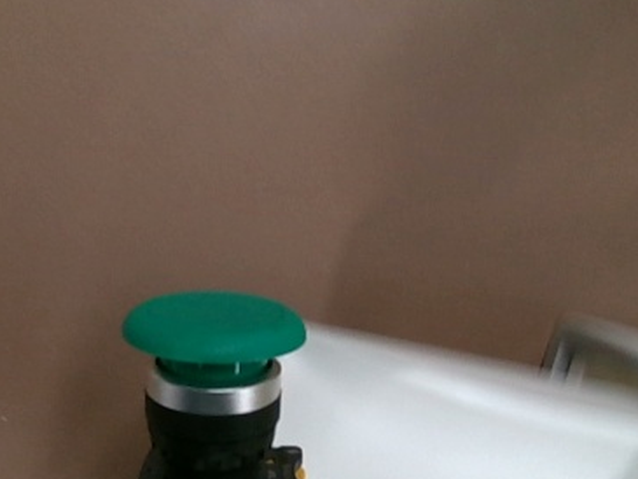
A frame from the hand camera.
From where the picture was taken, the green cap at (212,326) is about 13.8 centimetres away.
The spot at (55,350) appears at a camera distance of 33.8 centimetres.
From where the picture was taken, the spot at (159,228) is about 33.5 centimetres away.
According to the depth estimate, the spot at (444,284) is 35.3 centimetres from the camera.
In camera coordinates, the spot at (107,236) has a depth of 33.3 centimetres.
